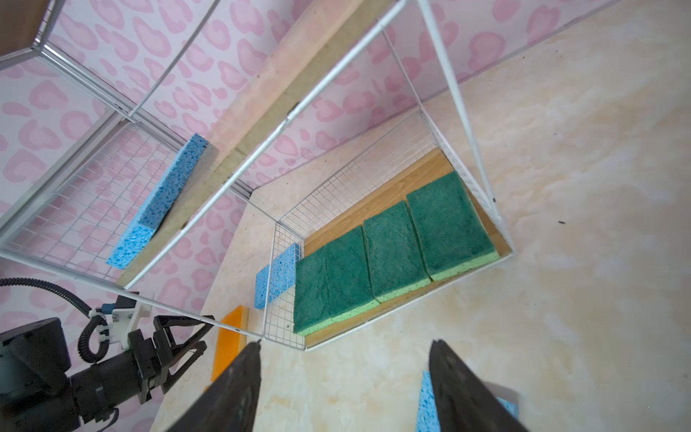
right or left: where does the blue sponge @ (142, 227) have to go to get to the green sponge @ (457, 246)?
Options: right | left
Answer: right
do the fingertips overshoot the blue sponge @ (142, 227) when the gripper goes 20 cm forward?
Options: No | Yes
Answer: Yes
